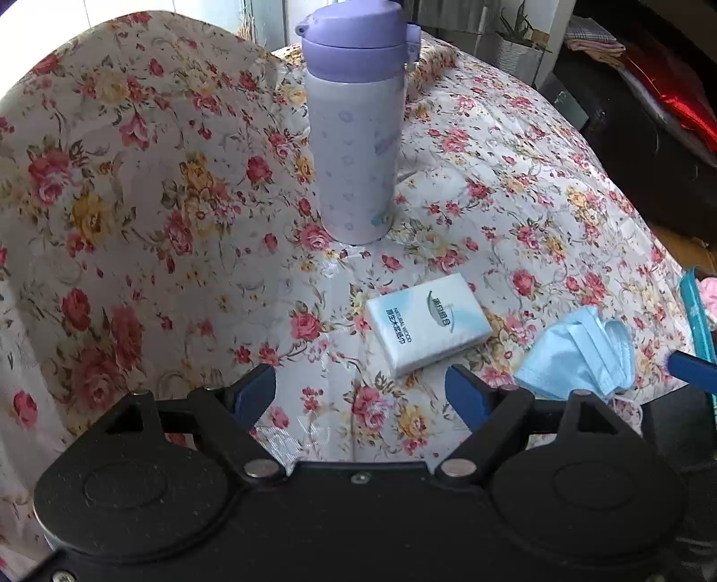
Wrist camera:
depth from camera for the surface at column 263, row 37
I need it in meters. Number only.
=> 0.851
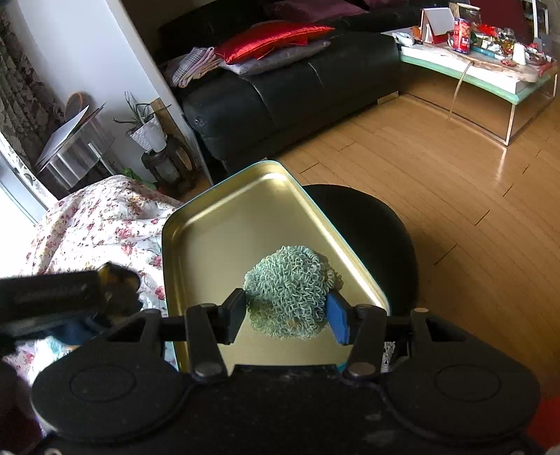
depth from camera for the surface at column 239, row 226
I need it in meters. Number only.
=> 0.343
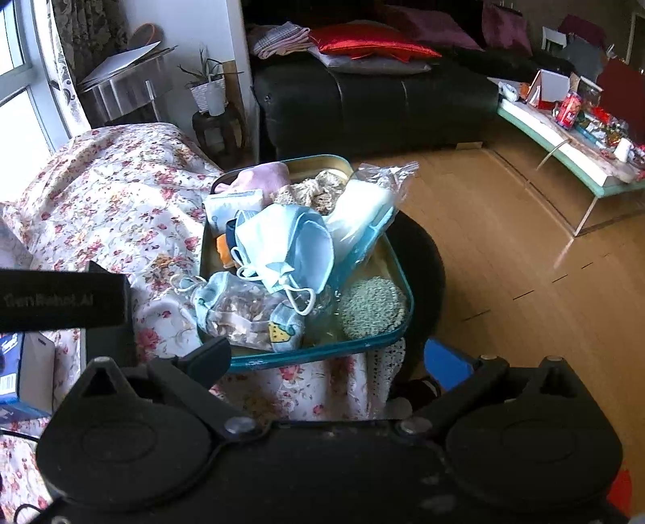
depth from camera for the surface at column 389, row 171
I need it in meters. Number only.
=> 0.257
